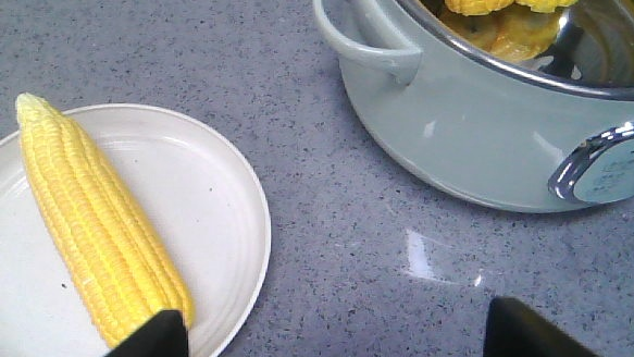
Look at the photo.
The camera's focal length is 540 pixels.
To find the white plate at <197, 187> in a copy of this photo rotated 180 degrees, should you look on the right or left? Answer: right
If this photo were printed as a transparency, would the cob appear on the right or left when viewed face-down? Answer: right
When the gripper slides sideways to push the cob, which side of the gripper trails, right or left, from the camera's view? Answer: right
